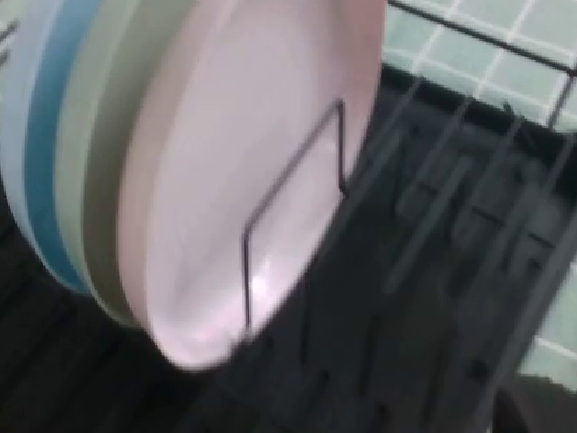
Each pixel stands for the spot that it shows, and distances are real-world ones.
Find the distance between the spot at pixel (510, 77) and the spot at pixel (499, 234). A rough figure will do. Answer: 113 mm
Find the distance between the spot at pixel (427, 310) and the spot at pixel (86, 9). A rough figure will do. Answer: 229 mm
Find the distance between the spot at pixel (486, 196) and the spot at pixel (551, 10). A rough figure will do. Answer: 151 mm
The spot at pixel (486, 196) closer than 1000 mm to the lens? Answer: Yes
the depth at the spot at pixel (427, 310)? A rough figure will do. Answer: 413 mm
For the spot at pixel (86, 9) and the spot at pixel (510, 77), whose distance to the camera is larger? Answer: The spot at pixel (510, 77)
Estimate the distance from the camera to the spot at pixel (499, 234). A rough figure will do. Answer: 436 mm
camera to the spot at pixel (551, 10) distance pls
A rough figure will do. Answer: 533 mm
